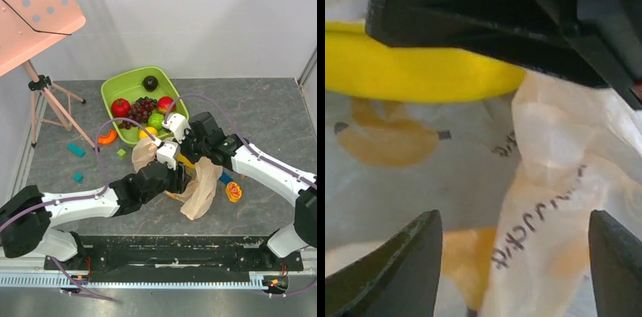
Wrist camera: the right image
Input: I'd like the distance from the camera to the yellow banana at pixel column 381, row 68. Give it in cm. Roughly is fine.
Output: I'd estimate 25 centimetres.
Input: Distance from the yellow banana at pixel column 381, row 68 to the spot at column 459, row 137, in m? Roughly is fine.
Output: The distance is about 0.06 metres.
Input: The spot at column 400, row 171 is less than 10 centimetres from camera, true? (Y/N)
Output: N
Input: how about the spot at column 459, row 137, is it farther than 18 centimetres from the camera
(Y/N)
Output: Y
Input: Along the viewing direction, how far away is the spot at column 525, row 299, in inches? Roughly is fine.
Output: I'd say 9 inches.
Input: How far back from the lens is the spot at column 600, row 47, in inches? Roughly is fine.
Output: Maybe 3 inches.
